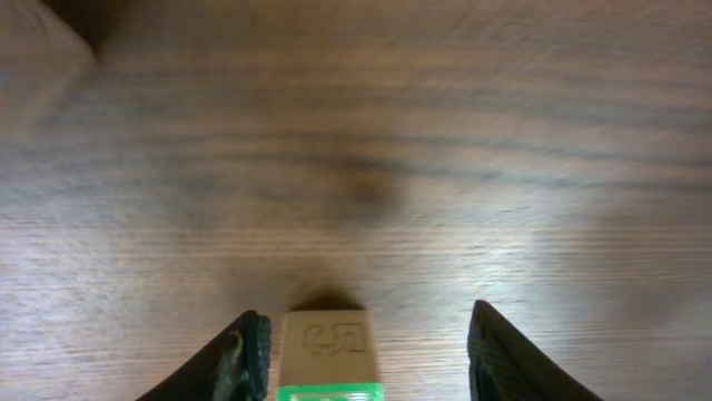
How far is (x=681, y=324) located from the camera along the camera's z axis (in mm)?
150

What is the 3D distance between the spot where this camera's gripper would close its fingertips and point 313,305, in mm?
35

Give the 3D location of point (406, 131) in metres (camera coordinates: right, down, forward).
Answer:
(0.014, -0.020, 0.105)

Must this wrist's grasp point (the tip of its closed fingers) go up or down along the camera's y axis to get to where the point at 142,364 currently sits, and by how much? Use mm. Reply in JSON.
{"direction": "down", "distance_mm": 26}

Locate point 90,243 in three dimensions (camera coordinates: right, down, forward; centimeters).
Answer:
(-8.1, 1.3, 10.9)

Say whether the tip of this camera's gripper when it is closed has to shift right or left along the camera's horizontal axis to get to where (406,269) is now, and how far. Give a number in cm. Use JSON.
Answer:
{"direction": "right", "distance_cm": 1.8}

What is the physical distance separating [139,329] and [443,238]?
10.8cm

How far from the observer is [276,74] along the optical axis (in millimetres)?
95

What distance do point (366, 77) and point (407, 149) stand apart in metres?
0.02

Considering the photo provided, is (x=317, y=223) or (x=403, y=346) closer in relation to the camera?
(x=317, y=223)

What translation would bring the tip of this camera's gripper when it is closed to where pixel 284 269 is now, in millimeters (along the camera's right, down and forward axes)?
(-23, -11, 24)

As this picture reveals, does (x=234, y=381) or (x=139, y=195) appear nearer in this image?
(x=234, y=381)

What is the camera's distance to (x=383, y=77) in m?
0.10

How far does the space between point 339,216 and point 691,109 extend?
11.4 centimetres

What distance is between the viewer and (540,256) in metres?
0.13

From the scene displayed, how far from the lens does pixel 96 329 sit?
0.399 ft

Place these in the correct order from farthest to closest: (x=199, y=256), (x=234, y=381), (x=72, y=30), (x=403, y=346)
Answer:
(x=403, y=346) → (x=199, y=256) → (x=72, y=30) → (x=234, y=381)

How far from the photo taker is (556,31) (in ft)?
0.32

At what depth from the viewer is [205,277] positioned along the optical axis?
0.386 feet

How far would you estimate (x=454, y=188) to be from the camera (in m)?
0.11

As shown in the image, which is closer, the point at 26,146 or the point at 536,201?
the point at 26,146

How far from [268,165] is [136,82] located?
0.129 ft

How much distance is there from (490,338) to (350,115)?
6.6 cm

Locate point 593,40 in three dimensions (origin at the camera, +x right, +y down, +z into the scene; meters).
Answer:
(0.066, -0.045, 0.100)

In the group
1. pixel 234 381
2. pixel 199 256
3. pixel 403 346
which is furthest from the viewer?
pixel 403 346

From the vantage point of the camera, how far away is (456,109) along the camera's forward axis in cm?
10.4

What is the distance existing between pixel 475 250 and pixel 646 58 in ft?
0.25
